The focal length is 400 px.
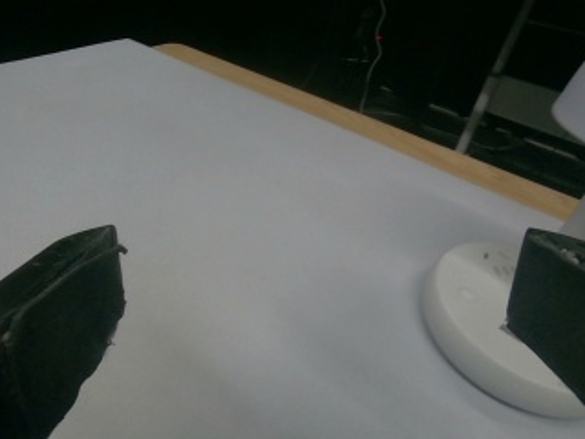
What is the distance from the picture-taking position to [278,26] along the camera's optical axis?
1.740m

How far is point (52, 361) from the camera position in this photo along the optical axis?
61 mm

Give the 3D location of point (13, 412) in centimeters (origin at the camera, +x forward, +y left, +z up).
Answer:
(5.5, 4.0, -2.8)

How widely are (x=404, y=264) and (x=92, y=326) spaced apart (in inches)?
10.41

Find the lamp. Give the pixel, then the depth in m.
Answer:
[479,324], 0.232 m

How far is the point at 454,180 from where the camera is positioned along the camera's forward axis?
0.415 metres

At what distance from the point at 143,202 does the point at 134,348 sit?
13.6 centimetres

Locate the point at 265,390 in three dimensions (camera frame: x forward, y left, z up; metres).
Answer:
(0.213, 0.014, -0.092)

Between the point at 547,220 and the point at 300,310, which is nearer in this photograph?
the point at 300,310

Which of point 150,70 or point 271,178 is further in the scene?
point 150,70

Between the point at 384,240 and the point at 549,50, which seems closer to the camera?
the point at 384,240

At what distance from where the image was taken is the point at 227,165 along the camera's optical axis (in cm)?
37.7

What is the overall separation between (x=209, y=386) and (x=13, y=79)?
0.459 meters

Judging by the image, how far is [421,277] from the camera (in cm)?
29.8

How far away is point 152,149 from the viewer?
381mm

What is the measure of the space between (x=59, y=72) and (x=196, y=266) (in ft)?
1.262

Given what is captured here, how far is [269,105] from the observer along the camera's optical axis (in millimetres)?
494

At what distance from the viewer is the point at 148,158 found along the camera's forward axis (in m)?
0.367
